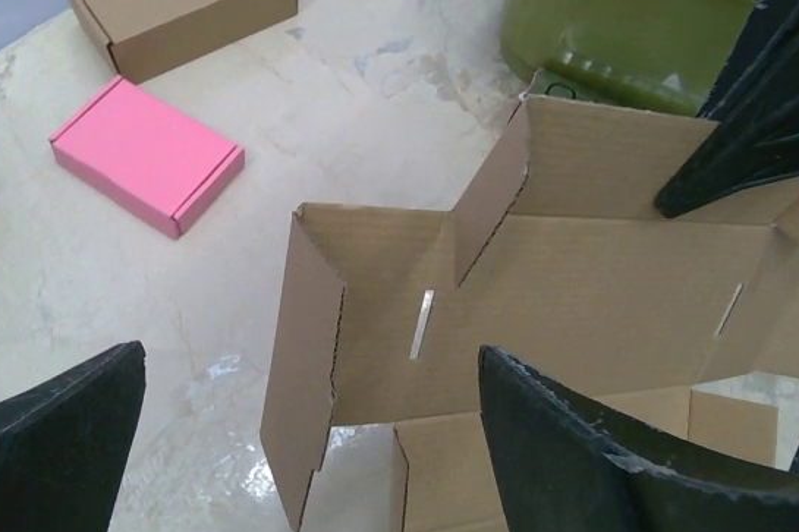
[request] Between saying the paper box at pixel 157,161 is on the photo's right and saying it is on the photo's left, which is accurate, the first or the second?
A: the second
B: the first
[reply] A
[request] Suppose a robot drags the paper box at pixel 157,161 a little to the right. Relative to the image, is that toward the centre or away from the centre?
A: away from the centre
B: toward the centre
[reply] B
